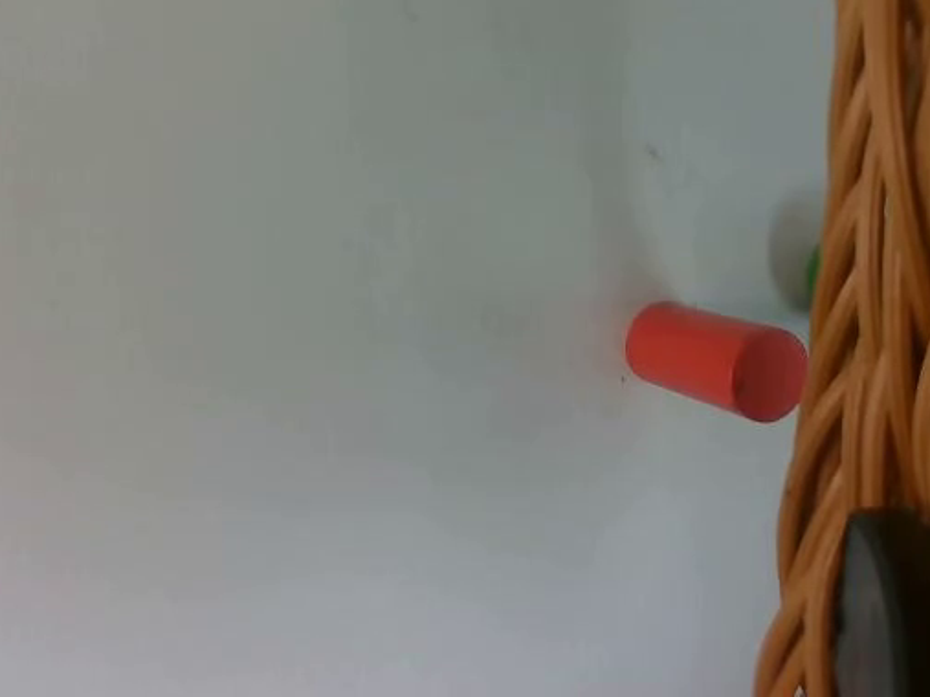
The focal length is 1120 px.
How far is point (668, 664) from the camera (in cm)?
41.1
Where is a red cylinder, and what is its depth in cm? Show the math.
Position in the image: (718, 360)
Edge pixels: (701, 401), (729, 318)
Apparent size = sqrt((729 - 701)^2 + (401 - 318)^2) = 88 px
True size ≈ 2.8 cm
Depth = focal length * true size / apparent size = 1120 * 2.8 / 88 = 35.6 cm
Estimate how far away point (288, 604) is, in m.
0.35
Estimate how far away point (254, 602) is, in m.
0.34
